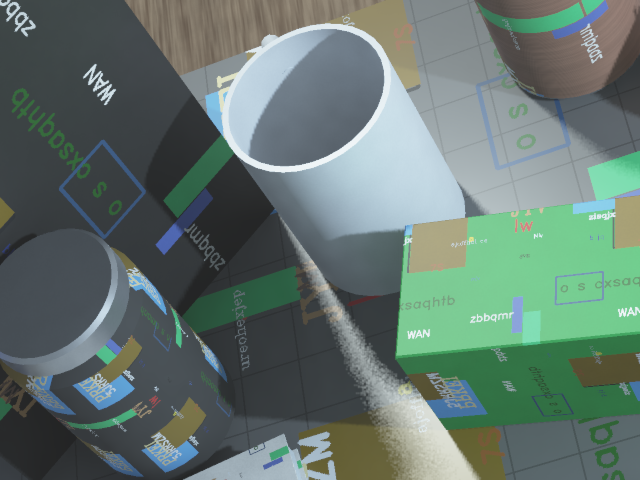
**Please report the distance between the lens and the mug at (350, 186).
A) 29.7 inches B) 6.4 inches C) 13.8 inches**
A) 29.7 inches

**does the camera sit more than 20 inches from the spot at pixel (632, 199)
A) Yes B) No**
A) Yes

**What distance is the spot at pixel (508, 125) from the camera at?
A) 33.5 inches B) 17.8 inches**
A) 33.5 inches

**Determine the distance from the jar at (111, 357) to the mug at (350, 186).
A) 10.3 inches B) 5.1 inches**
B) 5.1 inches

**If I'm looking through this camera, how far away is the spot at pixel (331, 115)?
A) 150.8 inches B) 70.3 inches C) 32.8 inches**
C) 32.8 inches

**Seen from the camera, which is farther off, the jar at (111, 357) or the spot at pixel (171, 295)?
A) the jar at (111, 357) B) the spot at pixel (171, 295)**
B) the spot at pixel (171, 295)

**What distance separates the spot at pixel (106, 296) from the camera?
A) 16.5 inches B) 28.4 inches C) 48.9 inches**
B) 28.4 inches

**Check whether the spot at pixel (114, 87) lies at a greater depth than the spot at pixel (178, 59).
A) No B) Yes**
A) No

